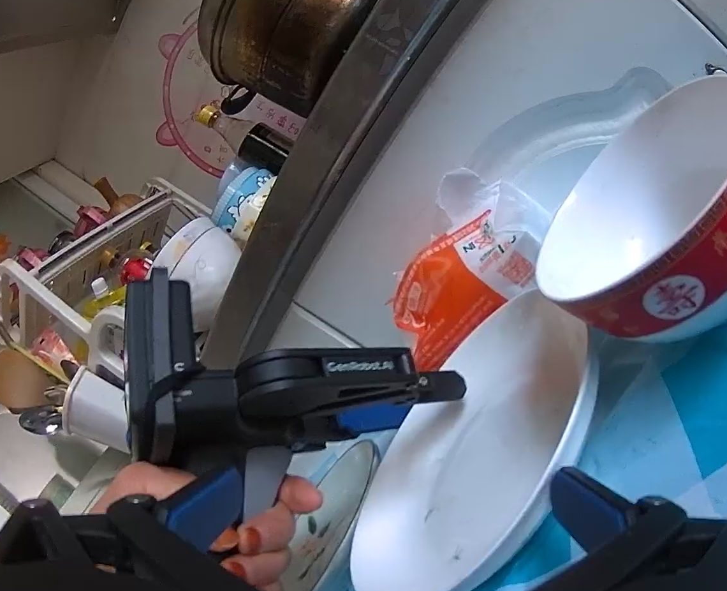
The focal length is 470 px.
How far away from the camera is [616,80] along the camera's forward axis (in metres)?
0.272

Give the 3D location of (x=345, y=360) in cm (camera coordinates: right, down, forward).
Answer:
(-0.8, 2.9, 21.2)

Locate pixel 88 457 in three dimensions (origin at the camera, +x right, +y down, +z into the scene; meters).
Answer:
(-0.465, 0.251, 0.665)

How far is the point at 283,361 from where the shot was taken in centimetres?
20.4

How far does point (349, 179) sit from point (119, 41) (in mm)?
901

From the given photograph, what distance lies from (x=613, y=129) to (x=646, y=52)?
0.065 meters

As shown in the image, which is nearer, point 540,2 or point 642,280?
point 642,280

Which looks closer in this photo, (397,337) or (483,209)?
(483,209)

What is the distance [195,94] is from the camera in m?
0.893

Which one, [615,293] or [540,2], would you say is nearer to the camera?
[615,293]

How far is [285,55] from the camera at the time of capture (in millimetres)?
478

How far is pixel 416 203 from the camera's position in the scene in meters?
0.358

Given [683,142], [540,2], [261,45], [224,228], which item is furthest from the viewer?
[224,228]

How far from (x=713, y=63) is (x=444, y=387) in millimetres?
298

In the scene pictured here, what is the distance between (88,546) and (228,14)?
0.548 m

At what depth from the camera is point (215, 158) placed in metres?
0.949

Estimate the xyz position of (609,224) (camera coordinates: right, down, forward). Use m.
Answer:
(0.104, -0.033, 0.182)

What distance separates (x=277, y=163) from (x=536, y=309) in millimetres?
475

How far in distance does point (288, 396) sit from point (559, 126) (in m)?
0.255

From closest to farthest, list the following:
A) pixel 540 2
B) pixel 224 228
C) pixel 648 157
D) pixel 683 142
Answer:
pixel 683 142 → pixel 648 157 → pixel 540 2 → pixel 224 228

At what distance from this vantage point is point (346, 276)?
0.404 metres

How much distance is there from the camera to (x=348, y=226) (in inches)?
15.02

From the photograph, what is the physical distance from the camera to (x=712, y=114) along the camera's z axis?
130mm
